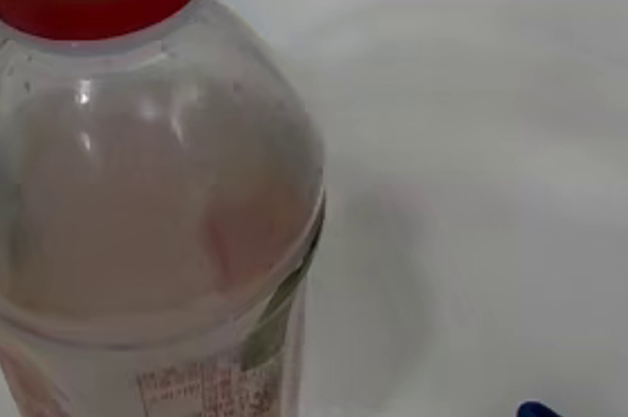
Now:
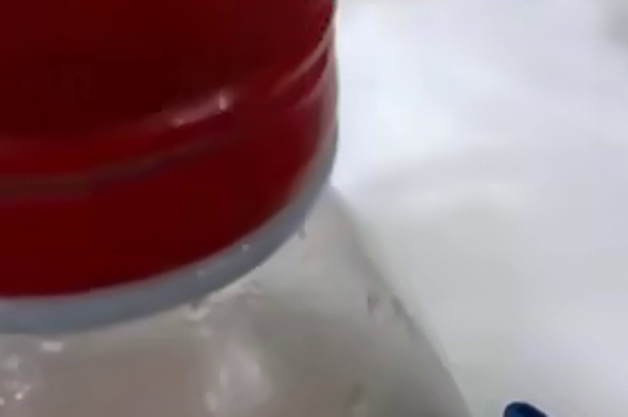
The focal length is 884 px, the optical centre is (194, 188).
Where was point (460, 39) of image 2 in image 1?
out of view
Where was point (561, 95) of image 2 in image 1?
out of view
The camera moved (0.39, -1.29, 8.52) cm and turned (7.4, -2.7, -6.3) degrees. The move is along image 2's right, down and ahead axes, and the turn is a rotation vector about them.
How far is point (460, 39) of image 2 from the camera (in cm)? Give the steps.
Same point in image 1: out of view, so can't triangulate
Estimated depth ≈ 41.8 cm
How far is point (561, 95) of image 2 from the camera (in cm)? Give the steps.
Same point in image 1: out of view, so can't triangulate
Estimated depth ≈ 38.0 cm
